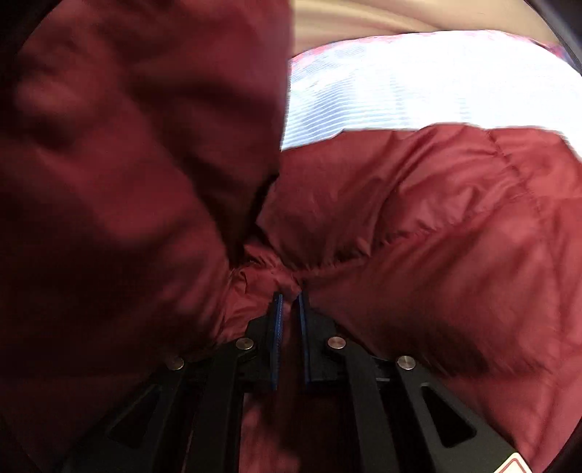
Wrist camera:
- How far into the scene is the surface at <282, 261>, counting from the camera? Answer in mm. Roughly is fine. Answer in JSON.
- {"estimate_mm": 131}
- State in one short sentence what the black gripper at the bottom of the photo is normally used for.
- It is used to grasp and hold objects.
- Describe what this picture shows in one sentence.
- A black gripper reaches toward shiny, dark red, wrinkled fabric, with a pale surface behind it.
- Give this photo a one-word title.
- Fabric
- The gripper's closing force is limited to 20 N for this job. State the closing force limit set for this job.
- 20 N
